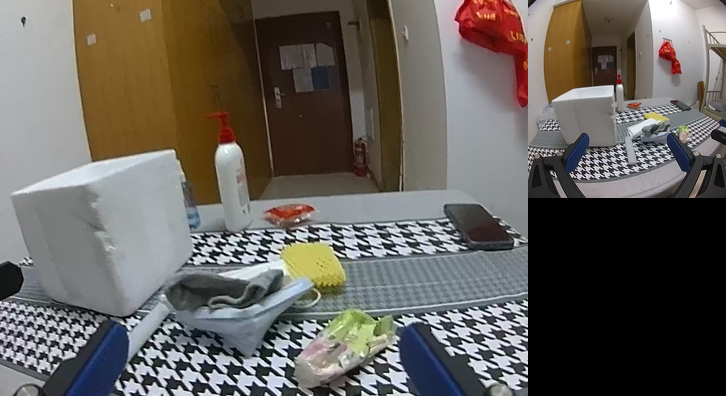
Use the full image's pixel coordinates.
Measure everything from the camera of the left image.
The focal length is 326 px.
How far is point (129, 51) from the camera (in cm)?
139.7
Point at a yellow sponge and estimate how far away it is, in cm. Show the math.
Pixel: (314, 264)
Opposite edges: (284, 266), (342, 266)
Size in pixels = 342 - 284 = 58 px
Actual size ≈ 6.7 cm
Depth = focal length × actual size / size in pixels = 326 × 6.7 / 58 = 37.7 cm
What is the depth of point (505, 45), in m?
0.922
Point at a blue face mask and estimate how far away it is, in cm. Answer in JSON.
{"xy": [247, 320], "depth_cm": 26.0}
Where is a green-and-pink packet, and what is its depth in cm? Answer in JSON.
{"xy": [342, 347], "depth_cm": 22.6}
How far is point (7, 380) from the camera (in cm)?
23.7
